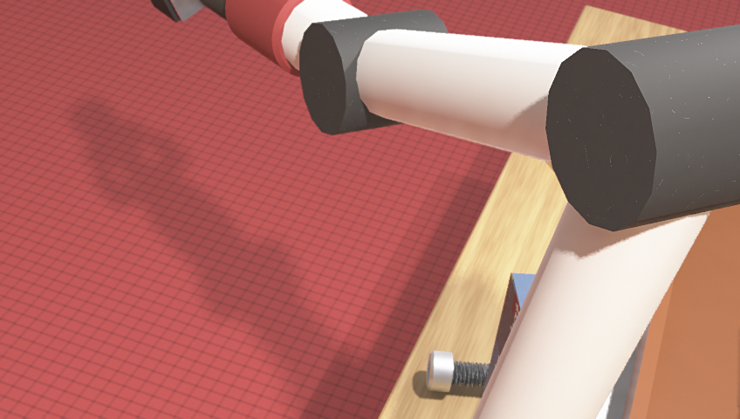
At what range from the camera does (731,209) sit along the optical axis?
1270mm

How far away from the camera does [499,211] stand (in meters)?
1.229

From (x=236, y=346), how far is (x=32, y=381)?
308mm

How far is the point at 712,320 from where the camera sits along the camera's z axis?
1.128 m

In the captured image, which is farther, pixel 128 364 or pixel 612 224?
pixel 128 364

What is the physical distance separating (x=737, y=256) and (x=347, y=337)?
0.939 m

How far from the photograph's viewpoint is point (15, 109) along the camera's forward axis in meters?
2.464

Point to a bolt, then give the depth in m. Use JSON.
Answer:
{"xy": [453, 372], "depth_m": 1.011}

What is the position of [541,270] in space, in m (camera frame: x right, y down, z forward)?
(0.072, 0.026, 0.553)

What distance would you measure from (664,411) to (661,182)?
0.616 metres

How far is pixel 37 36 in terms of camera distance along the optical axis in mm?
2692

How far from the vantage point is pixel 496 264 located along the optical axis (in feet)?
3.814

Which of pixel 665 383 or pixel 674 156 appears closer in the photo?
pixel 674 156

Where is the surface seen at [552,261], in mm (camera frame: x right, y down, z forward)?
(75, 21, 538)

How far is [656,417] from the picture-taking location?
102.3cm

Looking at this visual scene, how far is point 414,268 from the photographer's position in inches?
87.28

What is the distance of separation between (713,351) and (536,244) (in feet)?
0.617

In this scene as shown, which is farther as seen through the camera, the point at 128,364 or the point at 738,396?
the point at 128,364
